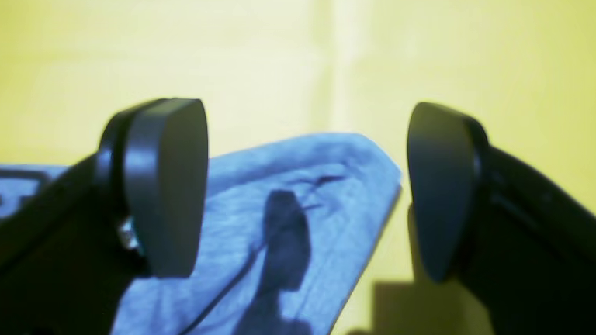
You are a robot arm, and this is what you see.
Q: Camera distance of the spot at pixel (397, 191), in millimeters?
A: 235
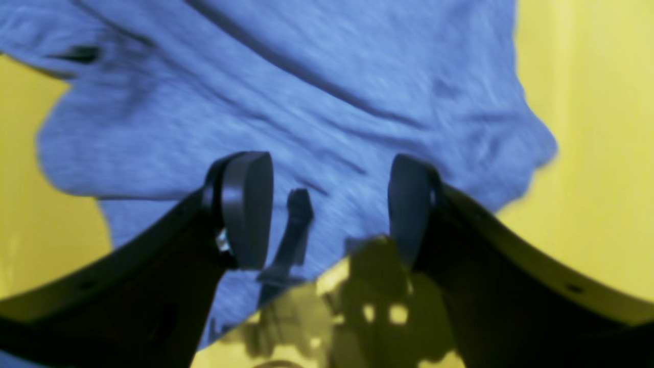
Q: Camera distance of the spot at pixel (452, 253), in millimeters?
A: 76
